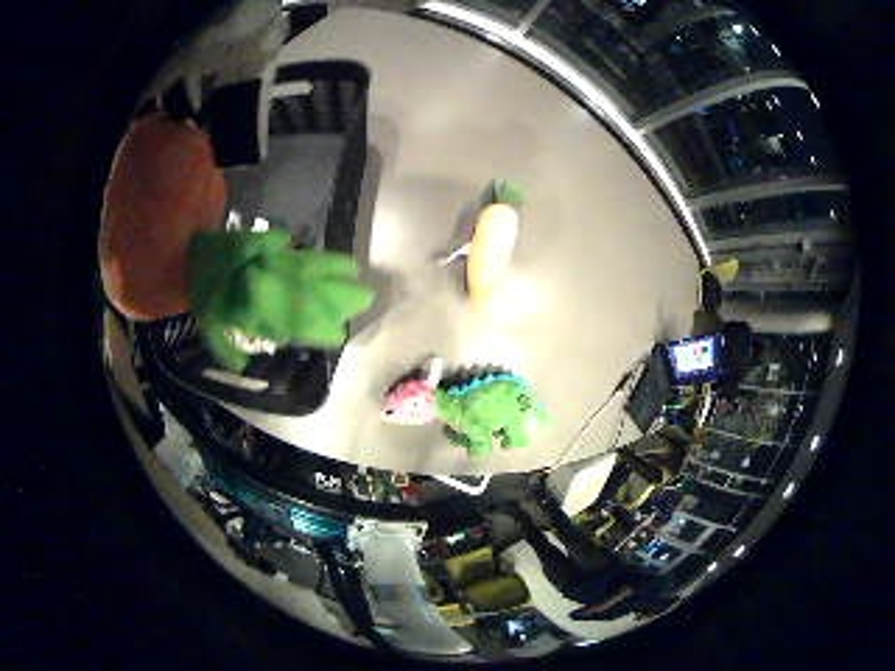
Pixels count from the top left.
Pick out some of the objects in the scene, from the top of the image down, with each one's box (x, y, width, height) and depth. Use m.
yellow carrot plush toy: [442, 179, 81, 129], 0.280 m
green dinosaur plush toy: [380, 358, 168, 101], 0.271 m

